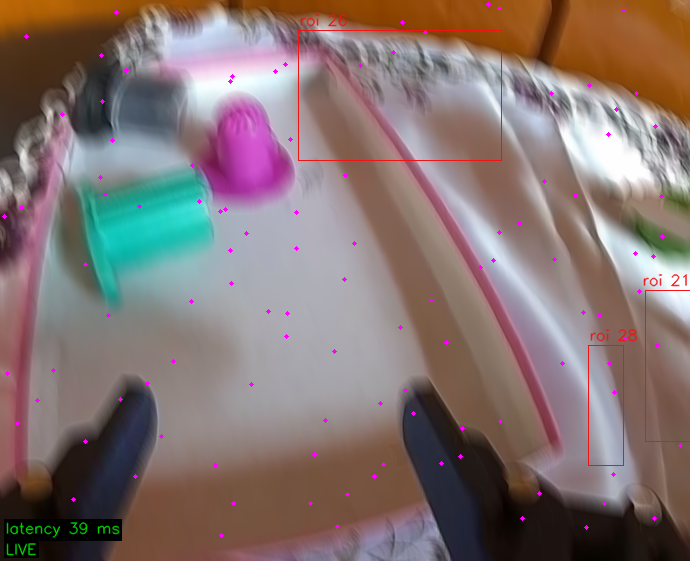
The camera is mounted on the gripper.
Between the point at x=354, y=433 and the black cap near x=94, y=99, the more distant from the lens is the black cap near x=94, y=99.
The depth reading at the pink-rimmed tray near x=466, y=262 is 20 centimeters.
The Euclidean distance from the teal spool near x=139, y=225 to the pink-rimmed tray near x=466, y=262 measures 15 centimeters.
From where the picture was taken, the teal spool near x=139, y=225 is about 19 centimeters away.
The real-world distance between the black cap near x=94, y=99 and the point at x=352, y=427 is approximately 23 centimeters.
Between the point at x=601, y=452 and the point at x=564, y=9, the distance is 50 centimeters.
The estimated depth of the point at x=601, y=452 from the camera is 18 centimeters.
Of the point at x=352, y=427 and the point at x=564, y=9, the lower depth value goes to the point at x=352, y=427.
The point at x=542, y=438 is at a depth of 15 centimeters.
